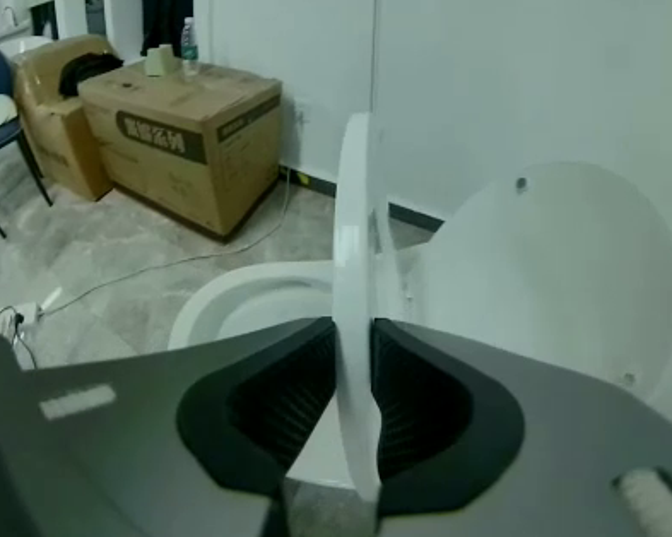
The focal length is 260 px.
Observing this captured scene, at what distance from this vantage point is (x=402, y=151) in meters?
0.986

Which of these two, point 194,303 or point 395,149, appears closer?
point 194,303

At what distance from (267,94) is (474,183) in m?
0.924

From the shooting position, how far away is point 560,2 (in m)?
0.343

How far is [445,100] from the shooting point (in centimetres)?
75.5

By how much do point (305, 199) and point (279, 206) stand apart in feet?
0.457

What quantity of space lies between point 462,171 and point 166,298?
1.250 metres

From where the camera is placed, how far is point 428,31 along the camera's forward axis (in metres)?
0.590

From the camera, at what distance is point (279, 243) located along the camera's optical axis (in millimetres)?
1092

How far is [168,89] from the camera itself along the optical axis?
0.690m

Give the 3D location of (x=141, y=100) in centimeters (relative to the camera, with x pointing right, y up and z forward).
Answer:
(-66.6, 50.6, 63.1)

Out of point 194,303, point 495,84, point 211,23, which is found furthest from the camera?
point 211,23

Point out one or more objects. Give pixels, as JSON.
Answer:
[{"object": "seat", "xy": [358, 230]}, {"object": "lid", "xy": [549, 262]}]

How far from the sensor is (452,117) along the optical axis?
795 millimetres

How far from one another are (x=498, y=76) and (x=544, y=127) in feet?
0.881

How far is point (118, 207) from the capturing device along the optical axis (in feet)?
3.392

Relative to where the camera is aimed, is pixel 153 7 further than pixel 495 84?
Yes

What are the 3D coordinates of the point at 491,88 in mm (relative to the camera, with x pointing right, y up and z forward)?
(545, 604, 656)
